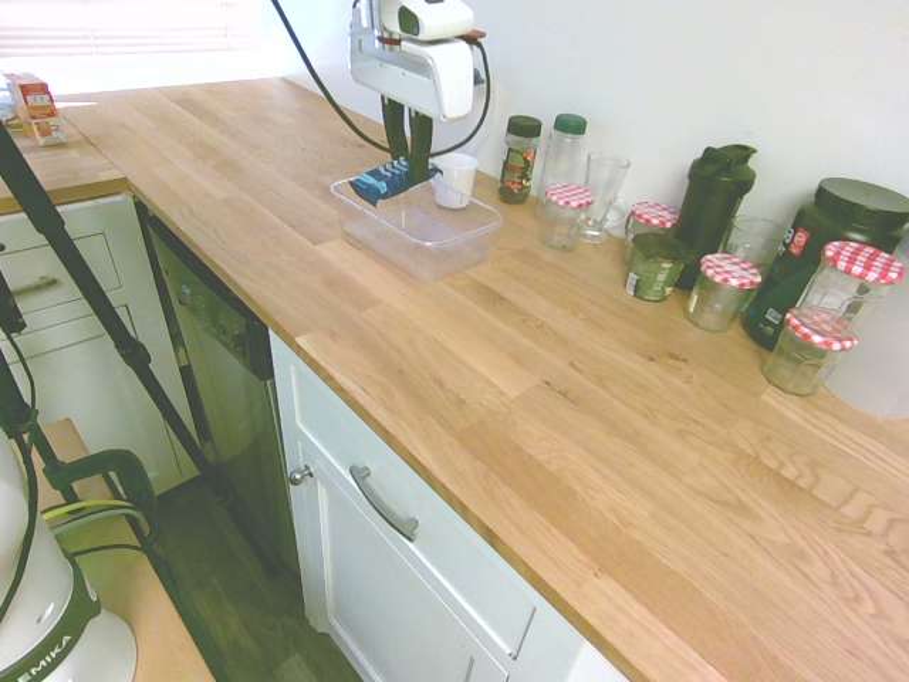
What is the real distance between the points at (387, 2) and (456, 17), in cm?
7.0
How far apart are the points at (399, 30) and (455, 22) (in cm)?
5.7
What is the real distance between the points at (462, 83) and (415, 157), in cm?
12.1
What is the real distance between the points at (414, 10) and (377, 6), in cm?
4.6
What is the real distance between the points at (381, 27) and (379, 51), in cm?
6.3
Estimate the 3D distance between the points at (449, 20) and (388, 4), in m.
0.06
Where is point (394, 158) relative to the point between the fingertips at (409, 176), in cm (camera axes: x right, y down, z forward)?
-1.9, -2.1, -0.9
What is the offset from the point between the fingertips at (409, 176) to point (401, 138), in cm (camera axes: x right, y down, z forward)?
-0.9, -4.1, -2.2
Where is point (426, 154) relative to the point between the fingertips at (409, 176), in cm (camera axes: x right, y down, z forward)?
2.4, -1.6, -3.9
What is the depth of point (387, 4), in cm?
54.3
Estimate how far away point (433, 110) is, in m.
0.58
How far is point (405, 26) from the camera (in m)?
0.54
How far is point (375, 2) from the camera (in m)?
0.55
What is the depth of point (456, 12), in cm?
54.6
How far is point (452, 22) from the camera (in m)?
0.54
